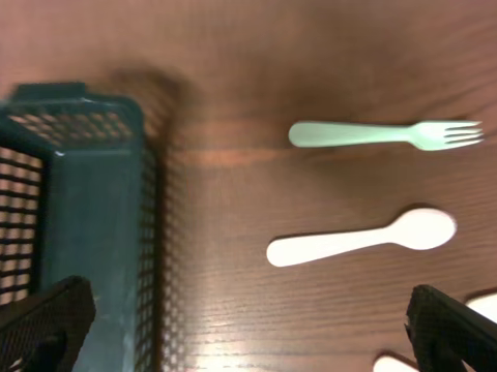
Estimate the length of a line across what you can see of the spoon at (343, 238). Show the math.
Actual size ≈ 16.0 cm
Edges: (268, 247), (455, 225)
Size in the image = √((455 - 268)² + (247 - 225)²) = 188 px
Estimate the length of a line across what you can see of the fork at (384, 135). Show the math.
Actual size ≈ 17.0 cm
Edges: (289, 135), (480, 135)
Size in the image = 480 - 289 = 191 px
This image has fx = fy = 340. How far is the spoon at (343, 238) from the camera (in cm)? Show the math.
Distance from the camera = focal length × actual size / size in the image = 340 × 16.0 / 188 = 28.9 cm
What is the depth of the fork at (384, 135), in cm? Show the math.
Distance from the camera = focal length × actual size / size in the image = 340 × 17.0 / 191 = 30.3 cm
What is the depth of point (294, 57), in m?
0.319
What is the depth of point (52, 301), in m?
0.077
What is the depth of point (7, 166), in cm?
27.7
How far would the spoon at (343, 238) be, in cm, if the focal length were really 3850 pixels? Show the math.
Distance from the camera = focal length × actual size / size in the image = 3850 × 16.0 / 188 = 327.7 cm
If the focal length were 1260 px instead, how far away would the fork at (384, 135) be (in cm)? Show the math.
Distance from the camera = focal length × actual size / size in the image = 1260 × 17.0 / 191 = 112.1 cm
